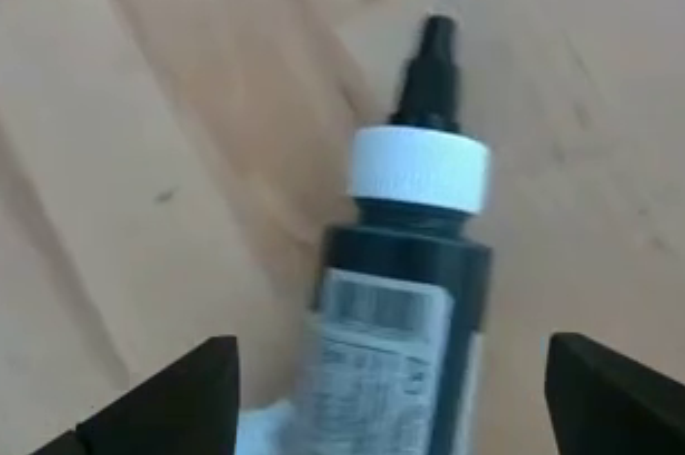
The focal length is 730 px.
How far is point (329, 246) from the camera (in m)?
0.14
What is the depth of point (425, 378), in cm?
13.0
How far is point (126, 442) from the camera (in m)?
0.07
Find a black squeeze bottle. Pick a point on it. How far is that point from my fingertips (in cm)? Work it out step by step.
Where the fingertips would meet: at (408, 376), depth ≈ 10.9 cm
Black squeeze bottle: at (384, 422), depth ≈ 12.9 cm
Forward = object depth - fingertip depth = 12.9 - 10.9 = 2.0 cm
Right of the fingertips ≈ -0.2 cm
Down from the fingertips ≈ 1.2 cm
Straight-line distance = sqrt(forward^2 + right^2 + down^2) = sqrt(2.0^2 + (-0.2)^2 + 1.2^2) = 2.3 cm
